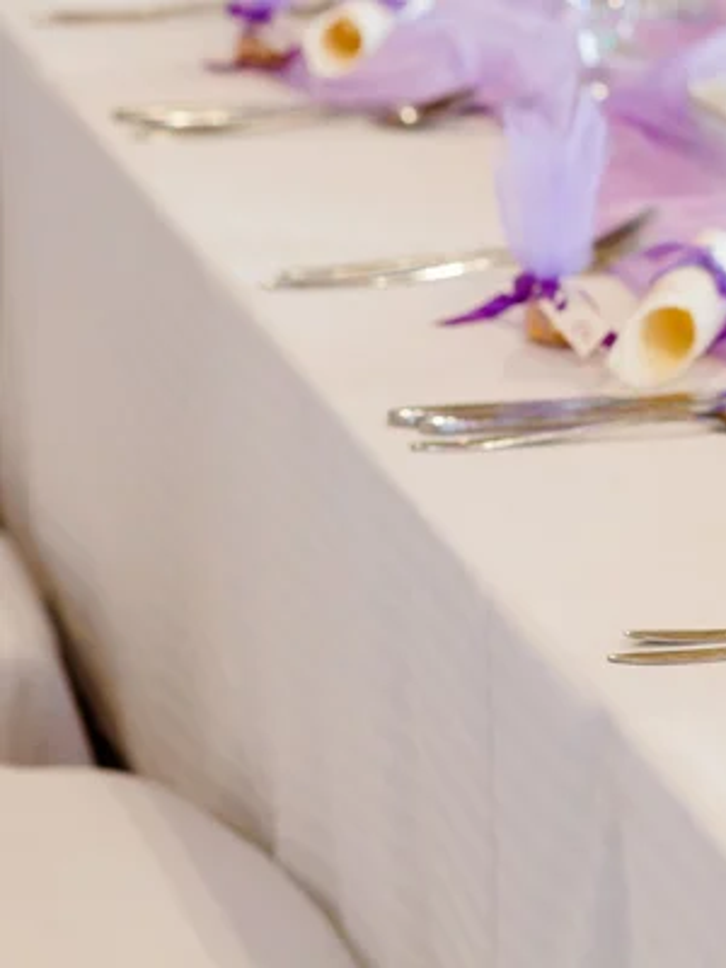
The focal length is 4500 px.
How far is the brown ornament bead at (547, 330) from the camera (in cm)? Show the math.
Edges: (529, 303), (563, 349)
Real span across the line of sight ~ 3.1 cm
Apparent span = sqrt((563 - 529)**2 + (349 - 303)**2) = 57 px
Depth = focal length * real span / apparent span = 4500 * 3.1 / 57 = 244.7 cm
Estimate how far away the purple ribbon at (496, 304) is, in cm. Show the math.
Edges: (440, 321), (560, 281)
Real span across the line of sight ~ 6.9 cm
Apparent span = sqrt((560 - 440)**2 + (321 - 281)**2) = 126 px
Depth = focal length * real span / apparent span = 4500 * 6.9 / 126 = 246.4 cm
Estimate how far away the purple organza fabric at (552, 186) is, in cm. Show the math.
Edges: (580, 91), (553, 280)
Real span across the line of sight ~ 10.3 cm
Apparent span = sqrt((580 - 553)**2 + (280 - 91)**2) = 191 px
Depth = focal length * real span / apparent span = 4500 * 10.3 / 191 = 242.7 cm
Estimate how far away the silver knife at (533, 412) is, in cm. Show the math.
Edges: (388, 423), (715, 402)
Real span across the line of sight ~ 16.5 cm
Apparent span = sqrt((715 - 388)**2 + (423 - 402)**2) = 328 px
Depth = focal length * real span / apparent span = 4500 * 16.5 / 328 = 226.4 cm
